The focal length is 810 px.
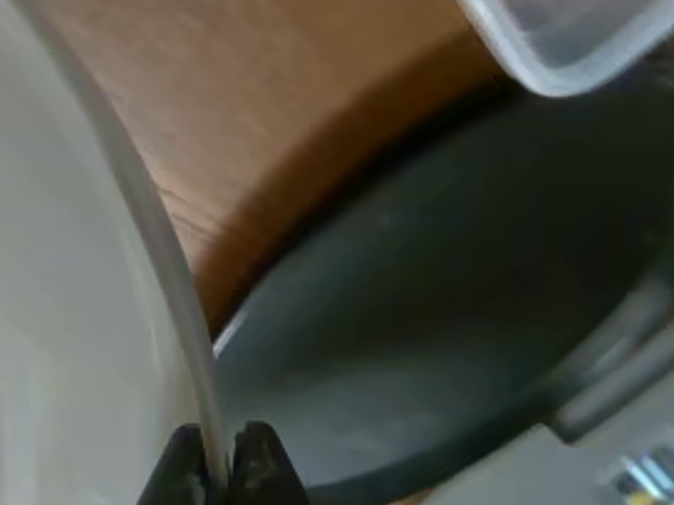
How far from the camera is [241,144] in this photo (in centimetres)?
28.7

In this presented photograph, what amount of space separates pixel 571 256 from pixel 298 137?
24.1cm

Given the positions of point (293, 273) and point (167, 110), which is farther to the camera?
point (293, 273)

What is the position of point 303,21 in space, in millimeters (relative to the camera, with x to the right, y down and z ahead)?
(-11, -77, 261)

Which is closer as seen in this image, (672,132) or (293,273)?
(293,273)

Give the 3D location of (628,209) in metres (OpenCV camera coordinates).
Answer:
(0.162, -0.026, 0.476)

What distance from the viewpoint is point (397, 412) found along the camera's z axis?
20.56 inches

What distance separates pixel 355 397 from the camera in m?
0.477

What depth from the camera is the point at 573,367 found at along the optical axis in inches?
23.82

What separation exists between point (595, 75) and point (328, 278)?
8.55 inches

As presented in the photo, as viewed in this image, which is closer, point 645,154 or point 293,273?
point 293,273

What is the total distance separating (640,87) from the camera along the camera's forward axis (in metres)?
0.387

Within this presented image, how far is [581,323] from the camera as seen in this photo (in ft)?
1.858

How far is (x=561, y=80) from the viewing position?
16.3 centimetres

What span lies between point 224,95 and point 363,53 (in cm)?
5.4

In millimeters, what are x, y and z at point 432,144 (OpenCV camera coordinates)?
(38, -45, 335)

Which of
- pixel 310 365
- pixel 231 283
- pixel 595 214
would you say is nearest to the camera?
pixel 231 283

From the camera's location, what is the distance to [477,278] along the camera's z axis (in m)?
0.447

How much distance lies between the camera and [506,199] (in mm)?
402

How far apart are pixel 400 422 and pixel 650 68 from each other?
272 millimetres

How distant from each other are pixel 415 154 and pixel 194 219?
9.5 centimetres

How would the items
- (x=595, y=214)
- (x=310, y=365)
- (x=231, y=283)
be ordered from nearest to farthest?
(x=231, y=283) → (x=310, y=365) → (x=595, y=214)

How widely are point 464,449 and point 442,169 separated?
1.033ft
